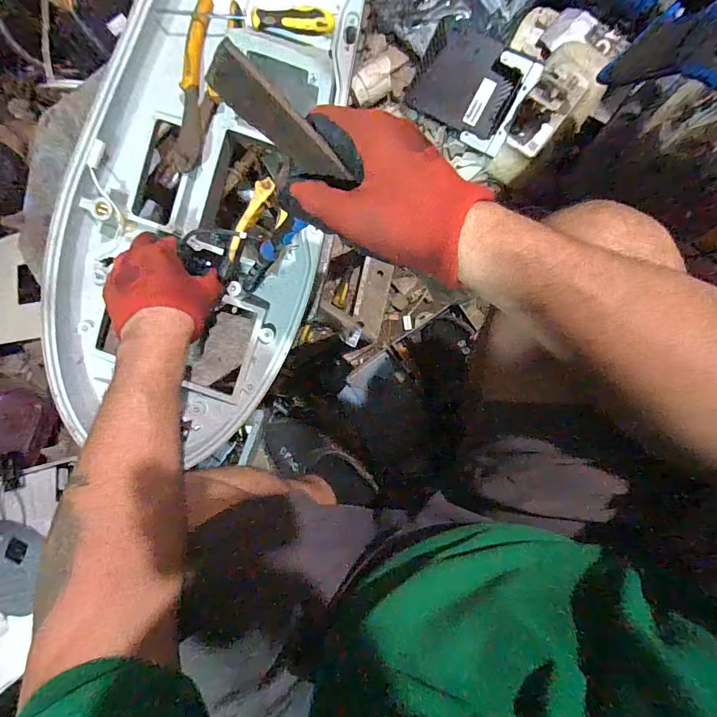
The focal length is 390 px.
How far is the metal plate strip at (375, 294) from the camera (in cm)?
79.7
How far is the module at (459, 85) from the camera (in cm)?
73.8
